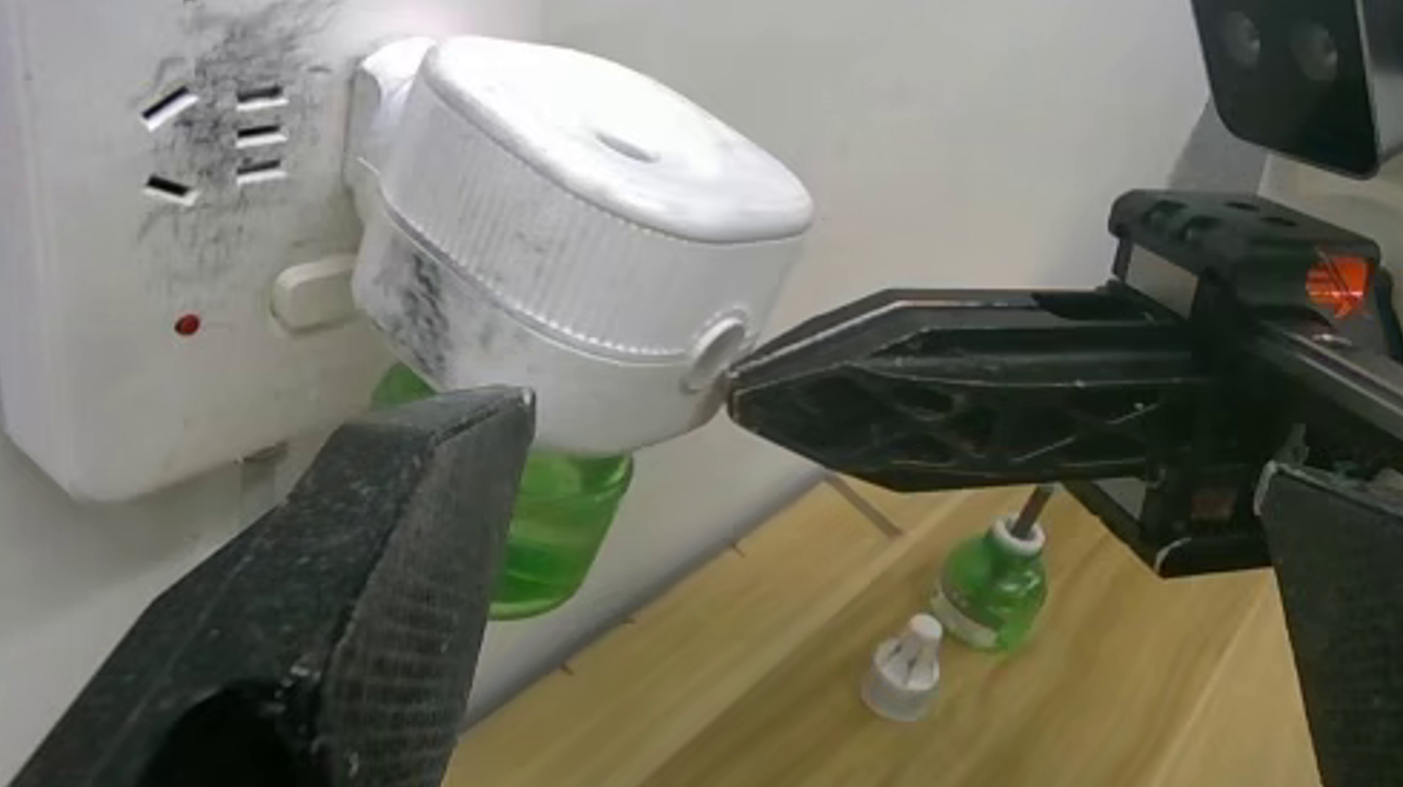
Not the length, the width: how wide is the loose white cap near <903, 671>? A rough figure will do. 25 mm.
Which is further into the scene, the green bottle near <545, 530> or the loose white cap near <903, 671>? The loose white cap.
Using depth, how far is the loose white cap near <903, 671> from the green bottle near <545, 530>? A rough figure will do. 262 mm.
